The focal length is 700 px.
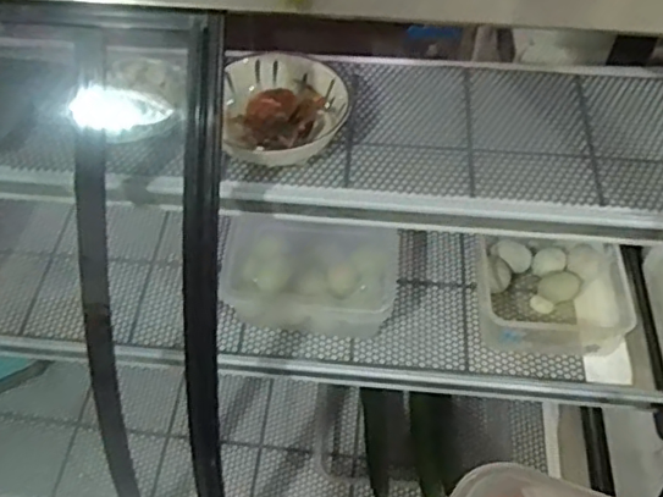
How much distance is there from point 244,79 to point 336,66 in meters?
0.154

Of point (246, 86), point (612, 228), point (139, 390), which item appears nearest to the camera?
point (612, 228)

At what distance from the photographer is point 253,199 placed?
0.824 m

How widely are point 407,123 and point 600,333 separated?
1.274ft

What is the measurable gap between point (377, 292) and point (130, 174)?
36.4cm

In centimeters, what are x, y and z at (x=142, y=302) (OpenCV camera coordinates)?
(-28.2, 8.0, 102.9)

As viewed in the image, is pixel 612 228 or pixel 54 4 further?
pixel 612 228

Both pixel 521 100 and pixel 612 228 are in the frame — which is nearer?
pixel 612 228

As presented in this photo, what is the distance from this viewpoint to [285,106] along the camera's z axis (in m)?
0.846

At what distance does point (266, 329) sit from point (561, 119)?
487 mm

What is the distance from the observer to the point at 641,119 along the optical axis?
909 millimetres

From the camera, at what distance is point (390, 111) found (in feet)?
3.052

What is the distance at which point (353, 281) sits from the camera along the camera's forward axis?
101.5 cm

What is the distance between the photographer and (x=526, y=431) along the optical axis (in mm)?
1190

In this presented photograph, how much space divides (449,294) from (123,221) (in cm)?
52.8

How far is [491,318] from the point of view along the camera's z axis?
981 millimetres

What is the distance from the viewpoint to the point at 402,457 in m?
1.117

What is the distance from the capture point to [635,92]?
3.082ft

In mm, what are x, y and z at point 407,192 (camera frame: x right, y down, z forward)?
(90, -66, 834)

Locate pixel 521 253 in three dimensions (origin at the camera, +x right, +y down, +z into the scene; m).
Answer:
(0.285, 0.008, 1.057)

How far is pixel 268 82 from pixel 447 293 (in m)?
0.410

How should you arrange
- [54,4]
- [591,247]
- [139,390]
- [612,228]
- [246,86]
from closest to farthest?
[54,4], [612,228], [246,86], [591,247], [139,390]

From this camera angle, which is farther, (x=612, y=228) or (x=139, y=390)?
(x=139, y=390)
